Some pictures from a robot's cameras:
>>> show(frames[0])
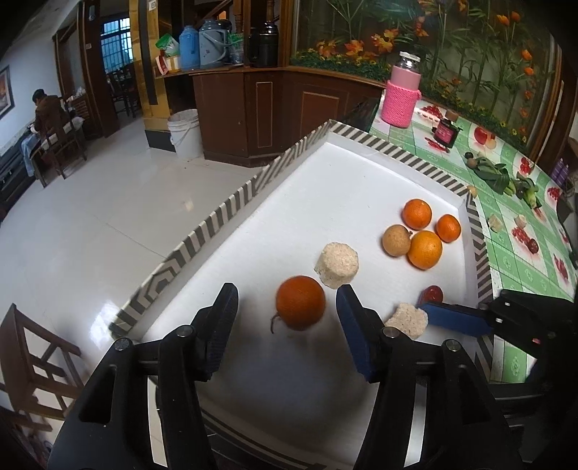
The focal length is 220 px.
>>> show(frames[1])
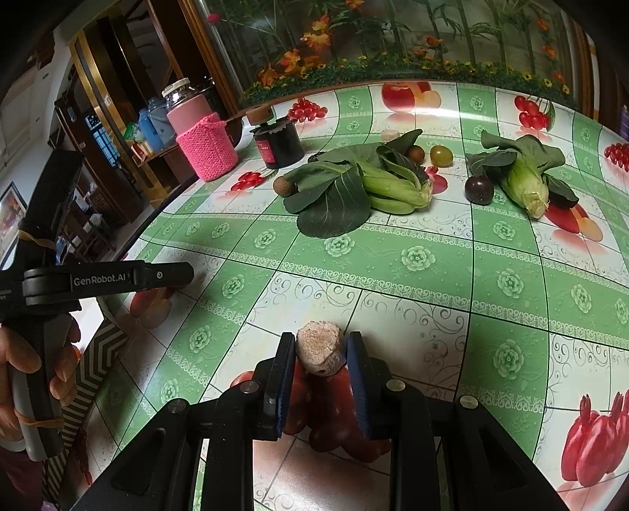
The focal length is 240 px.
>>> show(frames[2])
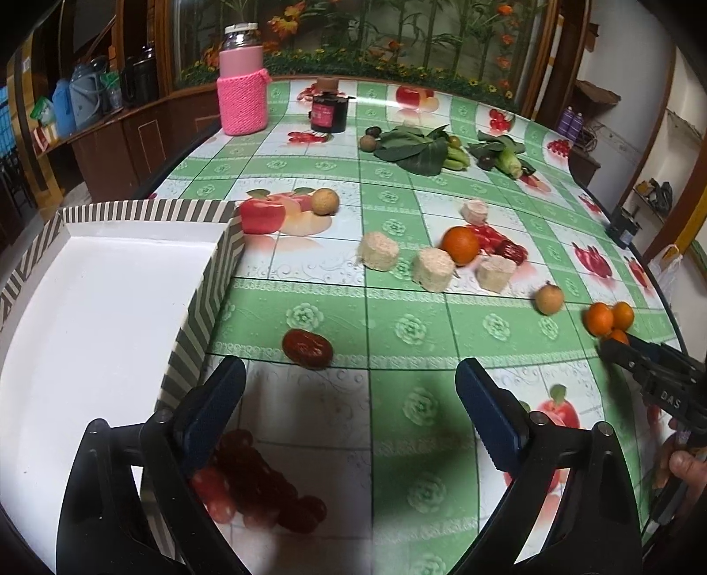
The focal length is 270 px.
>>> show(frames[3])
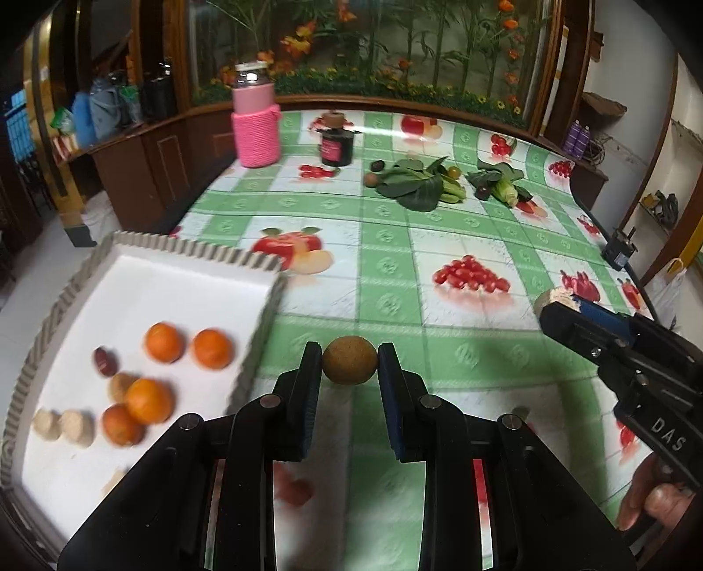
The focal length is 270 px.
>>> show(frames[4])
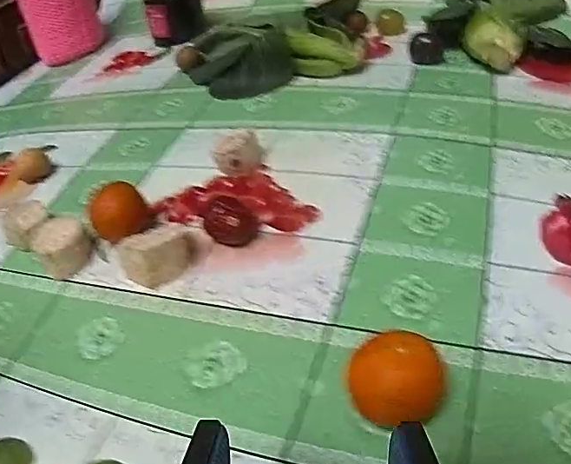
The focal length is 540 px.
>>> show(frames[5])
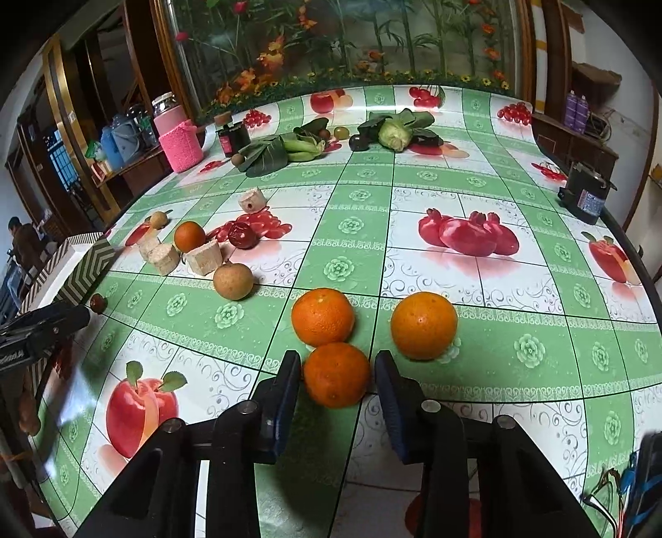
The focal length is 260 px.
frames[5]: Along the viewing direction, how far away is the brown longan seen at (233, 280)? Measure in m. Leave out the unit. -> 0.154
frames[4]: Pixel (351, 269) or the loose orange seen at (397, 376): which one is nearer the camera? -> loose orange seen at (397, 376)
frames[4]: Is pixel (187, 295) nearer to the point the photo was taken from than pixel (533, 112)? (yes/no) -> yes
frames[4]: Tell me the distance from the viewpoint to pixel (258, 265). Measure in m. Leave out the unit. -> 0.237
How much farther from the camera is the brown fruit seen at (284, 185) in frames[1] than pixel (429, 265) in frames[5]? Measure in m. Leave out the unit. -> 0.064
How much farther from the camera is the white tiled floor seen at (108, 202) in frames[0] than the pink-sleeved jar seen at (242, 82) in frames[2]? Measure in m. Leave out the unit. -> 1.039
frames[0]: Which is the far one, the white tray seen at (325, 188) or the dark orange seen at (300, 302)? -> white tray
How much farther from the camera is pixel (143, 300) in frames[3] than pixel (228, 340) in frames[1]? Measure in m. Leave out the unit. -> 0.055
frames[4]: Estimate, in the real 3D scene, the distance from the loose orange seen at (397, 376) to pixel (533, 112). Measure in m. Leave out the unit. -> 0.232
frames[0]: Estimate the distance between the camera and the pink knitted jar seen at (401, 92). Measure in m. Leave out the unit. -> 0.361
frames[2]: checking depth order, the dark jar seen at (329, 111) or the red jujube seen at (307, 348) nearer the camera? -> red jujube
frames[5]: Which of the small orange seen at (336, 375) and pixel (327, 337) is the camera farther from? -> pixel (327, 337)
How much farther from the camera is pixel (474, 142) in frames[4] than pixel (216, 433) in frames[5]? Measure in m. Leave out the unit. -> 0.227
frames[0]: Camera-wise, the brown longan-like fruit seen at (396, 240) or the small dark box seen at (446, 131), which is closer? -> brown longan-like fruit
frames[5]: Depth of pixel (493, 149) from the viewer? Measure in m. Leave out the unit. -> 0.299
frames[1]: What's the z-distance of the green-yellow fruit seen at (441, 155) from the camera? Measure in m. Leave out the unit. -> 0.201
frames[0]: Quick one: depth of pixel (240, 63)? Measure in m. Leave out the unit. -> 1.101
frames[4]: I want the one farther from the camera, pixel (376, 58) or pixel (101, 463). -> pixel (376, 58)
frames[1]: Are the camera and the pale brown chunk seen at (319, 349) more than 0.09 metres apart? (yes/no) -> yes
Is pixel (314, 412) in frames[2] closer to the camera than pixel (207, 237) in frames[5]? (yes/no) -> yes
